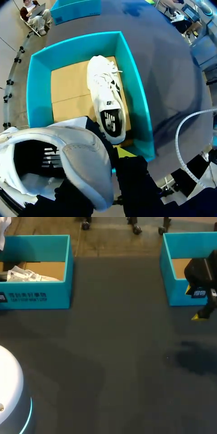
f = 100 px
Input: Between the box at pixel (x=38, y=90) and the surface at (x=138, y=78), which is further from where the shot was taken?
Output: That's the box at pixel (x=38, y=90).
Input: Can you tell how far the surface at (x=160, y=113) is from the camera, in millimetres?
Output: Close to 349 millimetres.
Input: how far away is the surface at (x=155, y=110) from the camera in this shot
Measure in millimetres.
Output: It's 349 millimetres away.
Input: What is the depth value of the surface at (x=128, y=49), in millimetres?
Output: 217 millimetres.
Input: Guess how far the surface at (x=140, y=104) is from the lens. Measure in millimetres.
Output: That's 222 millimetres.
